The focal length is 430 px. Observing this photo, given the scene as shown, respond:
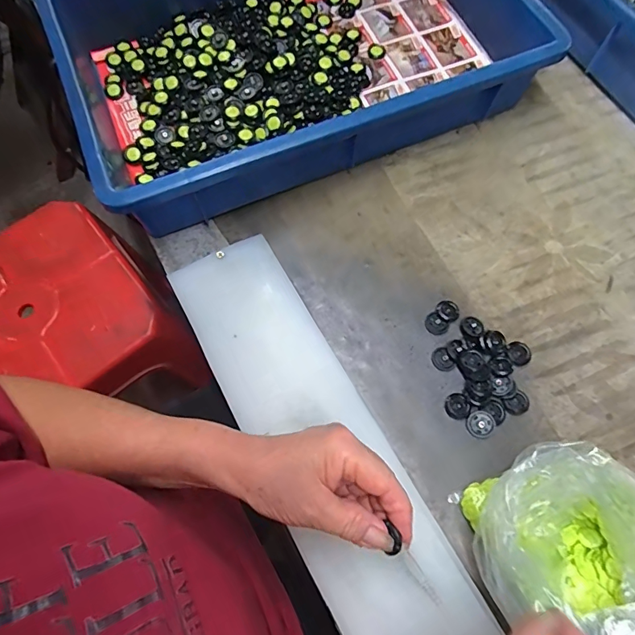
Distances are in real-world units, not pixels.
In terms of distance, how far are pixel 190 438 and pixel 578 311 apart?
331 millimetres

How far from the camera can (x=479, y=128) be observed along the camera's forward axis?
1.444 feet

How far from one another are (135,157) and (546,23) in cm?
39.1

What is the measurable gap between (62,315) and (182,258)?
0.27 m

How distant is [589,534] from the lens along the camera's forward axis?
0.30m

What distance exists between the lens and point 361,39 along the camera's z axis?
1.542 feet

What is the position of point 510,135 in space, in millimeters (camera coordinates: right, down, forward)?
(196, -185, 435)

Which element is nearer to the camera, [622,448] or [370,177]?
[622,448]

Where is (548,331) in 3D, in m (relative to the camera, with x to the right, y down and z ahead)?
(0.196, 0.012, 0.364)

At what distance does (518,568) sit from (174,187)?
35.7 cm

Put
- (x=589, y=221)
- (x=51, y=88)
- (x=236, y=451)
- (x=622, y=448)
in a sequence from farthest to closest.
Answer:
(x=51, y=88) > (x=589, y=221) > (x=622, y=448) > (x=236, y=451)

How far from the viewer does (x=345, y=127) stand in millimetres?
348

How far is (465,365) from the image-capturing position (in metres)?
0.34

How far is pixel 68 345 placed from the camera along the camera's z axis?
21.66 inches

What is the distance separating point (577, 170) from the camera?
16.60 inches

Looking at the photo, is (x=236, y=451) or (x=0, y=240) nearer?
(x=236, y=451)

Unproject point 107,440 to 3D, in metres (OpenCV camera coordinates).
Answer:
(-0.133, 0.078, 0.272)

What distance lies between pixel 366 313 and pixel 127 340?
33.4 centimetres

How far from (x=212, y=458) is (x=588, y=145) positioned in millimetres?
455

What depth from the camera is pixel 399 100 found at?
1.158 ft

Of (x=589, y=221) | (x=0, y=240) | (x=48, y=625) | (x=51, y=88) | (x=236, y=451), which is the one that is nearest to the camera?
(x=48, y=625)

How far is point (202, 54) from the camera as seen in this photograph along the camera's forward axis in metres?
0.44
